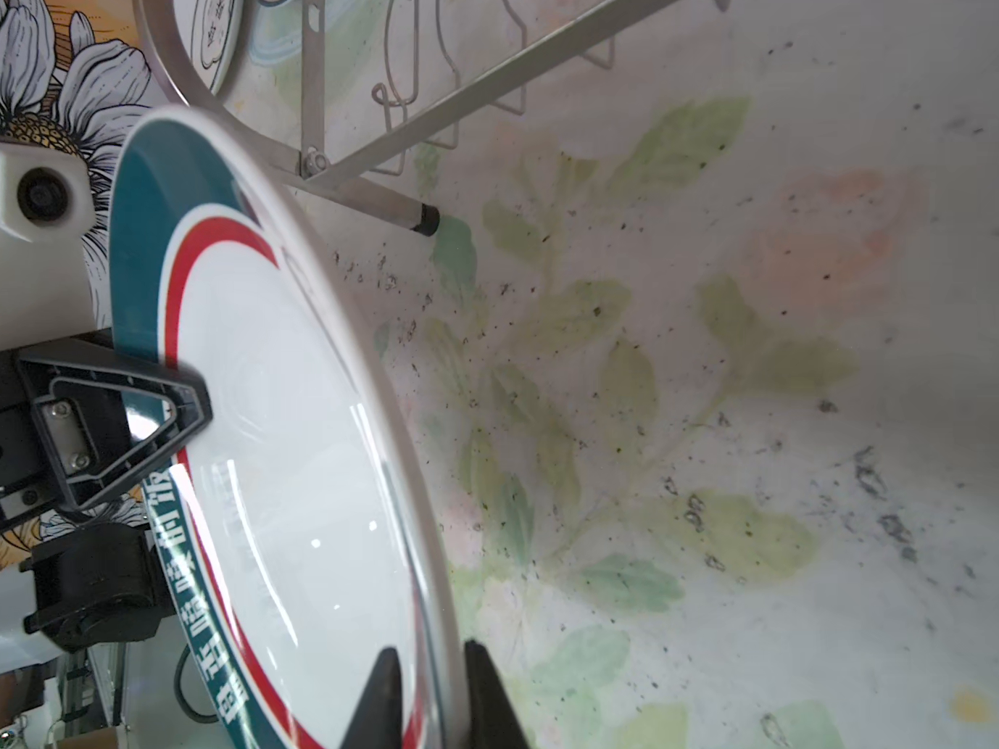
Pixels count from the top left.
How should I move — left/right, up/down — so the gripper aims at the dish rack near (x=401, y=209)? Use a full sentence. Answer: Relative to where the gripper currently aims, the dish rack near (x=401, y=209) lies 0.018 metres to the left and 0.051 metres up.
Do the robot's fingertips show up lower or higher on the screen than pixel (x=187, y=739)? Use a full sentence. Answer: The robot's fingertips are higher in the picture.
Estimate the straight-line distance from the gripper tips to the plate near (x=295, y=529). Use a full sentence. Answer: The distance from the fingertips to the plate near (x=295, y=529) is 0.082 metres.
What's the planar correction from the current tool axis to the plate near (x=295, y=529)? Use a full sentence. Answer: Move the gripper 0.046 metres to the left and 0.025 metres down.
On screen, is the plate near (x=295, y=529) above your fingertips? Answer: Yes.
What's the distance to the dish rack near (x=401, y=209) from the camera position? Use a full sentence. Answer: The dish rack near (x=401, y=209) has a depth from the camera of 0.263 metres.
